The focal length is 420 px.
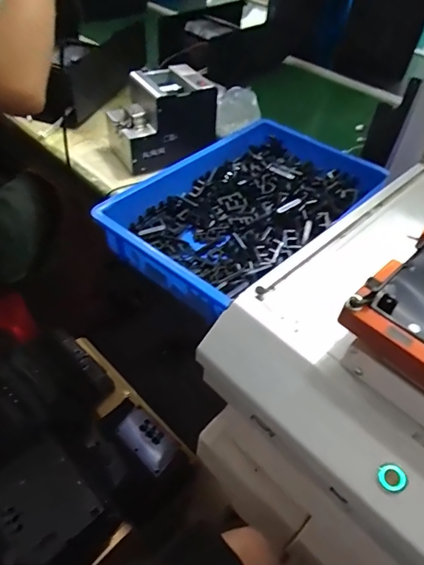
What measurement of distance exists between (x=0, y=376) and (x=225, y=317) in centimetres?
56.7

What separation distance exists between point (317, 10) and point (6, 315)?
1.281 meters

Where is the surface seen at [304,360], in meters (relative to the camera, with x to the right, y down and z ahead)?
(0.082, 0.069, 0.371)

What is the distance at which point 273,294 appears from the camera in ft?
1.380

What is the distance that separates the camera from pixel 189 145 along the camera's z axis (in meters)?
0.843

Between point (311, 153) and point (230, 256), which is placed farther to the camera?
point (311, 153)

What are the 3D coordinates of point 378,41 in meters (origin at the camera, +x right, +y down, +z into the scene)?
(0.505, -0.729, 1.266)

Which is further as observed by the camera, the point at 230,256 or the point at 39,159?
the point at 39,159

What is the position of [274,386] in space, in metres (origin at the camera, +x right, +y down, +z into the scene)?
(0.058, 0.095, 0.384)

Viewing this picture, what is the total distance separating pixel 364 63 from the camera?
1311 mm

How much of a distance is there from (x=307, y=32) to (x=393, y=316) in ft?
4.271

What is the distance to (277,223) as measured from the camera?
0.671 meters

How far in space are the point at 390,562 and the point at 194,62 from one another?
43.99 inches

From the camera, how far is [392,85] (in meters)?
1.314

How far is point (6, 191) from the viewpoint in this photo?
97.4 centimetres

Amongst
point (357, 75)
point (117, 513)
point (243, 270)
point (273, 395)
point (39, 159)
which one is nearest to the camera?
point (273, 395)

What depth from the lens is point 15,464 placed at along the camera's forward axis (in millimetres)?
702

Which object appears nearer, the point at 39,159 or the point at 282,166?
the point at 282,166

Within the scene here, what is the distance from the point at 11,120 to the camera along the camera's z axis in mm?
803

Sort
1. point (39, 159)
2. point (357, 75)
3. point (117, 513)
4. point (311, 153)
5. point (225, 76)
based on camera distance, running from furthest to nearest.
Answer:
point (357, 75)
point (225, 76)
point (39, 159)
point (311, 153)
point (117, 513)

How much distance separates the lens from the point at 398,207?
0.535 metres

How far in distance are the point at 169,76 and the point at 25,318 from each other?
2.410ft

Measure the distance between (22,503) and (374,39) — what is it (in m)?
1.477
